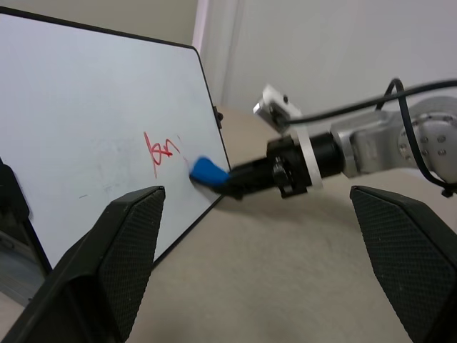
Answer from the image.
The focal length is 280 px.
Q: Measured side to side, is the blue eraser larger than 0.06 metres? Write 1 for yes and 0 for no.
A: 0
